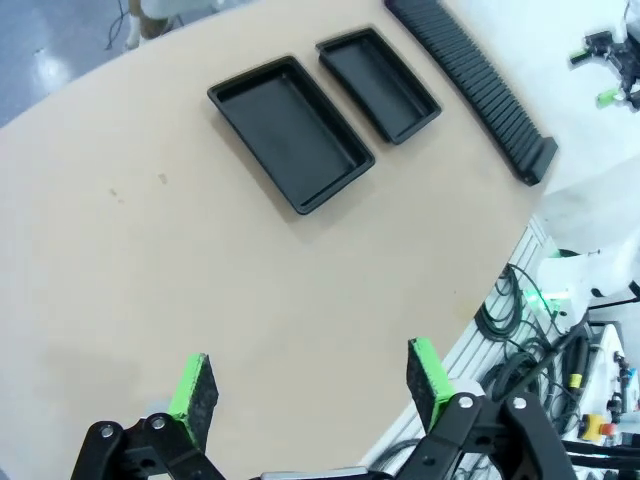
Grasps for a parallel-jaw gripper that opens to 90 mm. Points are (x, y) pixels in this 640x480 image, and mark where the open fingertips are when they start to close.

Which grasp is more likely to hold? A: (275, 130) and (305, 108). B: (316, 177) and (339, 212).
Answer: B

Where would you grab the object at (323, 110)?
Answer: [[236, 69], [259, 100]]

